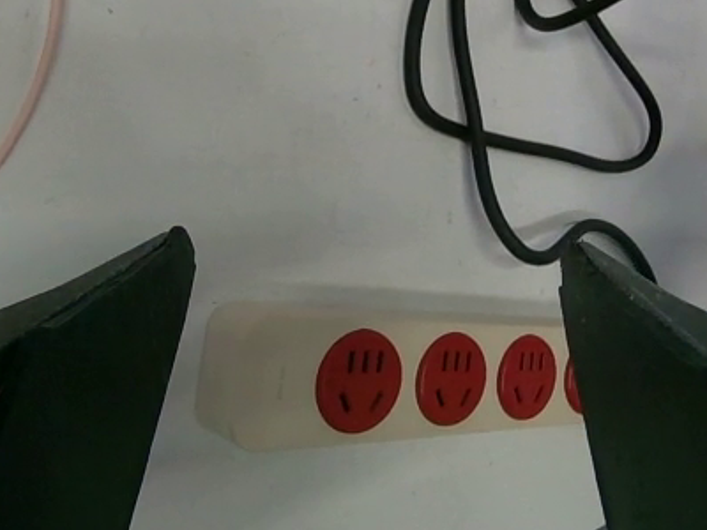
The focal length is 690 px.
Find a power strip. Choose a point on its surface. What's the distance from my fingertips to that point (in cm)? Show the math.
Where the fingertips would meet: at (374, 252), depth ~ 14.9 cm
Power strip: at (296, 377), depth ~ 23.6 cm
Ahead = object depth - fingertip depth = 23.6 - 14.9 = 8.7 cm
Right of the fingertips ~ -3.0 cm
Down from the fingertips ~ 5.3 cm
Distance = sqrt(ahead**2 + right**2 + down**2) = sqrt(8.7**2 + (-3.0)**2 + 5.3**2) = 10.6 cm
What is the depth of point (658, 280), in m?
0.423
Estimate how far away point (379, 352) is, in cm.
25.5
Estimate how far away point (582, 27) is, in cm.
38.1
